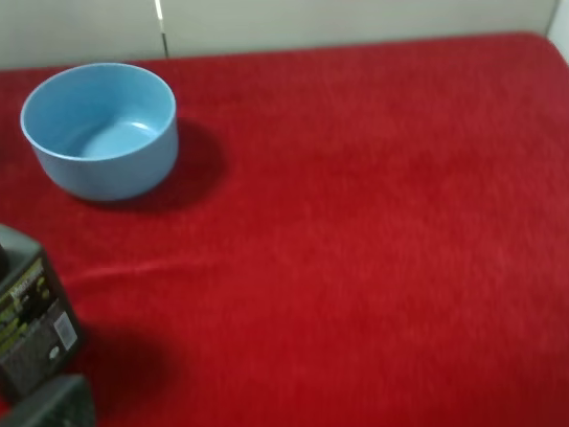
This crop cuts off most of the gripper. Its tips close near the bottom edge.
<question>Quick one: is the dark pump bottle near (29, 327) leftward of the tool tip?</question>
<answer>Yep.</answer>
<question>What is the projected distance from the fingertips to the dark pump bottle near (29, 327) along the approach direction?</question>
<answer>218 millimeters.</answer>
